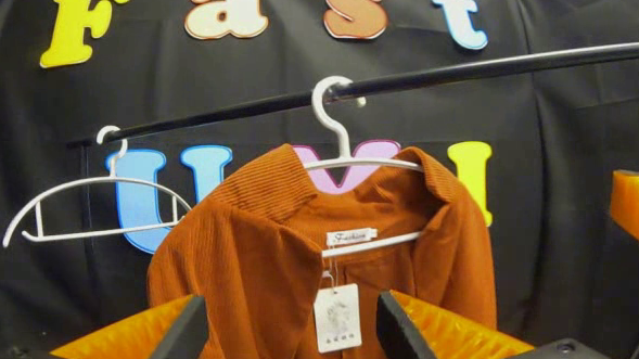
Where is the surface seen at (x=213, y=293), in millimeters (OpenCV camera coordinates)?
(-93, 120, 290)

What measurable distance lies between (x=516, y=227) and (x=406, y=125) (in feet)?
1.80

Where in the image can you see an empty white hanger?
(85, 214)

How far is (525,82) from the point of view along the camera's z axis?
1058 mm

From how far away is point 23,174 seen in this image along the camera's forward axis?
701 mm

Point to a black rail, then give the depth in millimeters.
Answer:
(464, 72), 293 millimeters

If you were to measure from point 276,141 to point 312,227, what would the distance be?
526 millimetres

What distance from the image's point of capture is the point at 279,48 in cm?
88.9

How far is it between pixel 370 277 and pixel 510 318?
0.97 meters

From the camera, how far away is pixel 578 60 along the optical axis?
0.24 meters

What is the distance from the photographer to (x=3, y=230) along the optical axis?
26.46 inches

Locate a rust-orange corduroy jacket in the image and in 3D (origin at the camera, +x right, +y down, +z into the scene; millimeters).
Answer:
[269, 349], at (-47, 202, 318)

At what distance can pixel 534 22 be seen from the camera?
1052mm

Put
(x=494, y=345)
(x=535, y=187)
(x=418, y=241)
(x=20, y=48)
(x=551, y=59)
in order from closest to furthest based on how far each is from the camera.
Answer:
1. (x=494, y=345)
2. (x=551, y=59)
3. (x=418, y=241)
4. (x=20, y=48)
5. (x=535, y=187)

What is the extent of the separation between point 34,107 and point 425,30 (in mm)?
1227

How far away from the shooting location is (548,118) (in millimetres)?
1032

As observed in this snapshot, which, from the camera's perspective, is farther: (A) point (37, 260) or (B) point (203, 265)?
(A) point (37, 260)

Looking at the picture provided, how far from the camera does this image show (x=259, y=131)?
85.6 cm

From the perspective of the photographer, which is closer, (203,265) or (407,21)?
(203,265)

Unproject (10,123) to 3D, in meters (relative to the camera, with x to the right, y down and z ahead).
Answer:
(-0.875, -0.148, 0.683)
